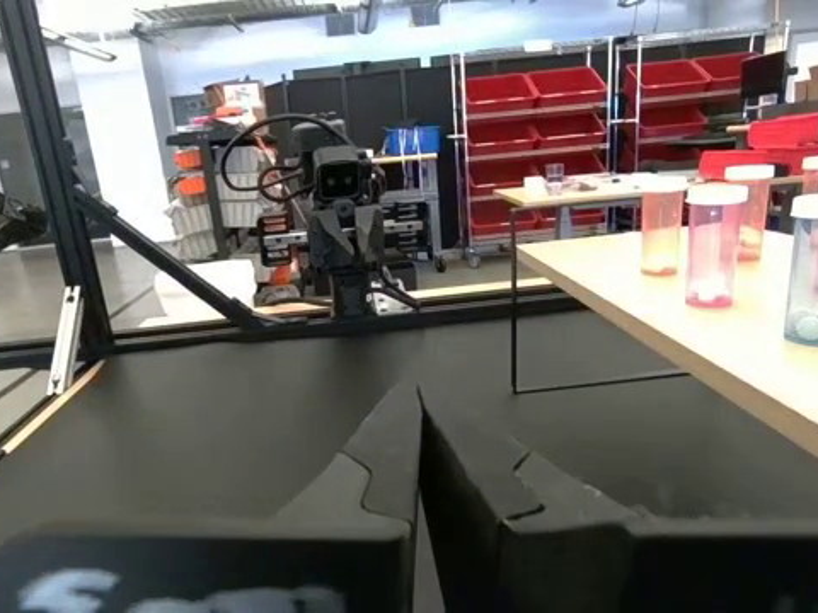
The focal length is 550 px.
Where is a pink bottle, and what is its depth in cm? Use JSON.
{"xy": [716, 198], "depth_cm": 27.8}
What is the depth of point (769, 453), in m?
0.41
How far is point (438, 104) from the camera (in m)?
4.59
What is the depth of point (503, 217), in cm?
461.2
